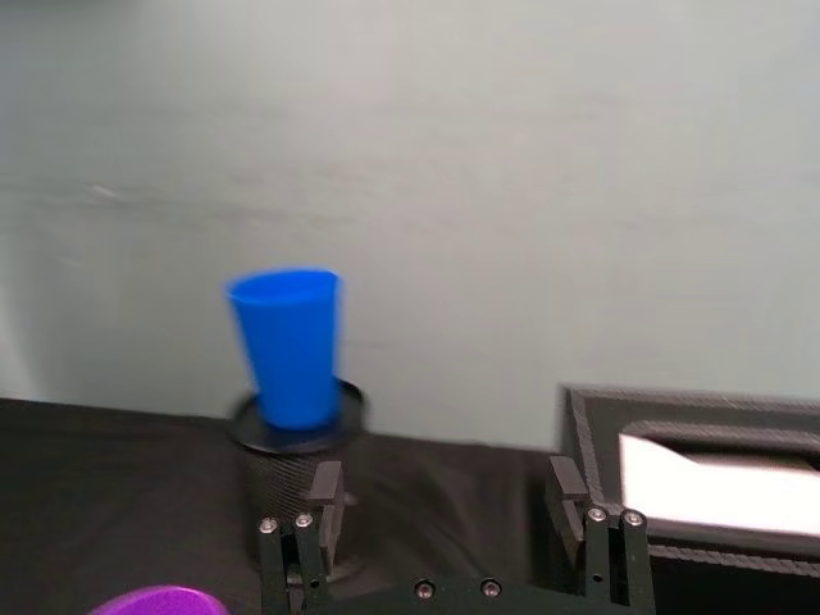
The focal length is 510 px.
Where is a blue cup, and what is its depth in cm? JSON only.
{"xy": [286, 308], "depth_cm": 25.8}
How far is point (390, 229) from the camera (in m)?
0.689
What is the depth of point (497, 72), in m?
0.597
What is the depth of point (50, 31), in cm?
67.6
